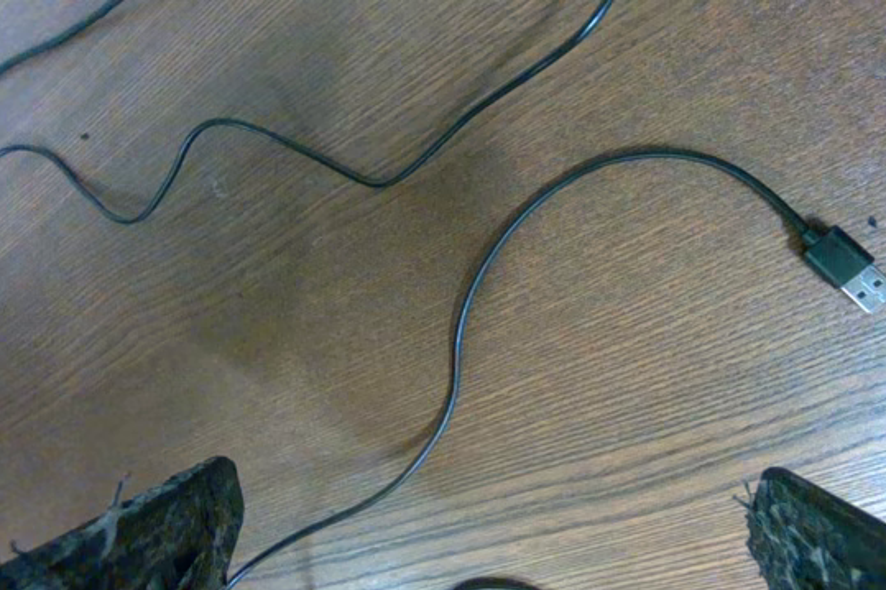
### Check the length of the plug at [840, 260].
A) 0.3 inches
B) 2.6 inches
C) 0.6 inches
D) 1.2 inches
D) 1.2 inches

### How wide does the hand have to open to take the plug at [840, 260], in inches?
0.5 inches.

